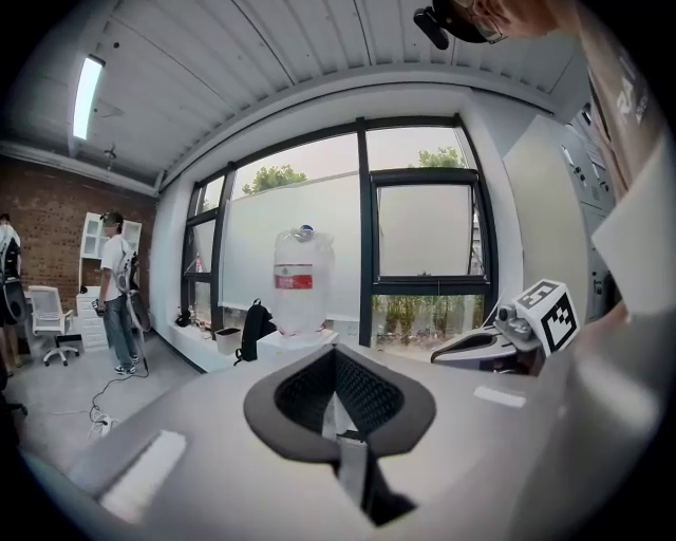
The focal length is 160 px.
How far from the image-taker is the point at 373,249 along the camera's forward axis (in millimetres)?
1111

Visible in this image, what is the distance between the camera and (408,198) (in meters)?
1.198

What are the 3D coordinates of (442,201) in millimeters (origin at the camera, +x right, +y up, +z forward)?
(871, 560, 1121)

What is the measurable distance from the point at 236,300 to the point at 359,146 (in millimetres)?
2007

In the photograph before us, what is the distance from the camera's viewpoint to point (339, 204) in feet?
4.303

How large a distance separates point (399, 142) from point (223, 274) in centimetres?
237.4

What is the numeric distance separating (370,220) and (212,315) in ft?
6.523

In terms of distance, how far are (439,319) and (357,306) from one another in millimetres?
665

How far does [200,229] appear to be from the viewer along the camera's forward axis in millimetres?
1961

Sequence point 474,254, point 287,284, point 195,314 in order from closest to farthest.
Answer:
point 287,284
point 474,254
point 195,314

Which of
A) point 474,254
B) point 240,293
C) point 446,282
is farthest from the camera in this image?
point 240,293

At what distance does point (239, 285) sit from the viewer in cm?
161.2

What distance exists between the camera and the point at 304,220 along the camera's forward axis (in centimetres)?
140.2

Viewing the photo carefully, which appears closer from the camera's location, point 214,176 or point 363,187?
point 363,187

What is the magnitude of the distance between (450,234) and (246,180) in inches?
90.44

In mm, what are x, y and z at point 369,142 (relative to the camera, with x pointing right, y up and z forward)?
(309, 1206, 1266)

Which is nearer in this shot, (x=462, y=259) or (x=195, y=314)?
(x=462, y=259)

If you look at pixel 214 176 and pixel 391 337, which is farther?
pixel 214 176

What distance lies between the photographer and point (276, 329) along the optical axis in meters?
1.295

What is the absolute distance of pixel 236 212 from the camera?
169.2cm

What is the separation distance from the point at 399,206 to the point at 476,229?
680mm

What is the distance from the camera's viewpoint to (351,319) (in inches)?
48.20

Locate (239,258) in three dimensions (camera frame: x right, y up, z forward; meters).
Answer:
(-1.092, 0.118, 1.628)
